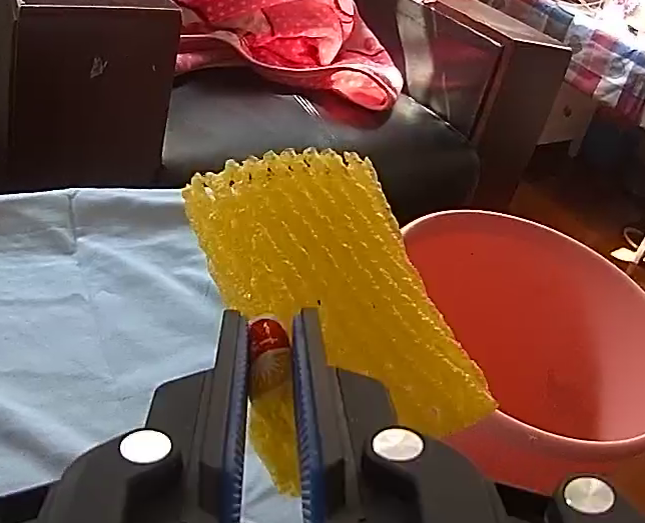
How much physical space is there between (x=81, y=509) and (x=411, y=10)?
1.140 meters

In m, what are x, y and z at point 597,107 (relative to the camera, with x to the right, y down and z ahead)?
(0.987, -0.516, 1.995)

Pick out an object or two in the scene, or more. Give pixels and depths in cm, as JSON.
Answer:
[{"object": "pink bin", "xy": [569, 347], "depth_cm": 47.8}]

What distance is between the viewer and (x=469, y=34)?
97.1cm

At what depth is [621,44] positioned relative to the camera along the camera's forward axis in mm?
1434

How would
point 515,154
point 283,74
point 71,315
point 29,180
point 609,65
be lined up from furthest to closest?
1. point 609,65
2. point 515,154
3. point 283,74
4. point 29,180
5. point 71,315

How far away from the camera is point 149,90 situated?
25.35 inches

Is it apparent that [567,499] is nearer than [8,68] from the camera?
Yes

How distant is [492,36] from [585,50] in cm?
76.3

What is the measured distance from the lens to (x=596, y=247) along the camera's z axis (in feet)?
5.251

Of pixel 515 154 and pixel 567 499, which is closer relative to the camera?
pixel 567 499

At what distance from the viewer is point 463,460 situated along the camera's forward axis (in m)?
0.081

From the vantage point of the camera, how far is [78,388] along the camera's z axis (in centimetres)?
29.4

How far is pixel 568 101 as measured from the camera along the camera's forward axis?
1.872 metres

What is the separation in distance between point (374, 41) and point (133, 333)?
38.85 inches

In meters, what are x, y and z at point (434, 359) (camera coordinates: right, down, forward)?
(0.027, 0.024, 0.144)

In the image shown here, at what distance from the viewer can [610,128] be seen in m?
2.013

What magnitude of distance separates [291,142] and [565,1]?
4.461ft
